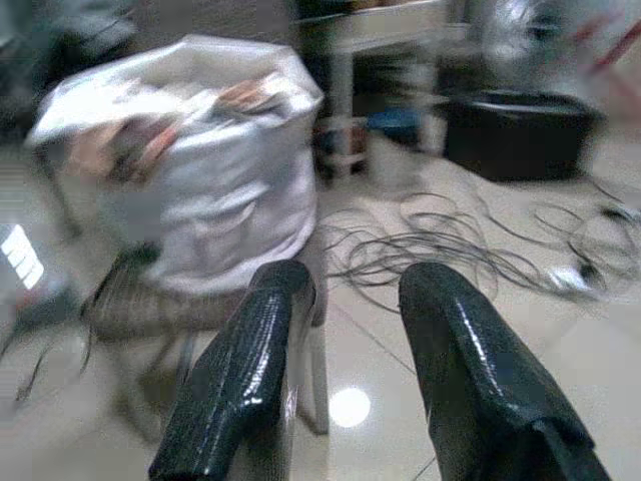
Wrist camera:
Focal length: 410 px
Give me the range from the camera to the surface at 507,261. 127.6 cm
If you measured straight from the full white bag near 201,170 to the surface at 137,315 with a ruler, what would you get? 26.5 cm
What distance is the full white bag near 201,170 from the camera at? 53.2 cm
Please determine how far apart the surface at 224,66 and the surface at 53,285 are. 80.4 cm
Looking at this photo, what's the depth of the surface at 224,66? 72.2 cm
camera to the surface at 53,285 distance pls 110.6 cm
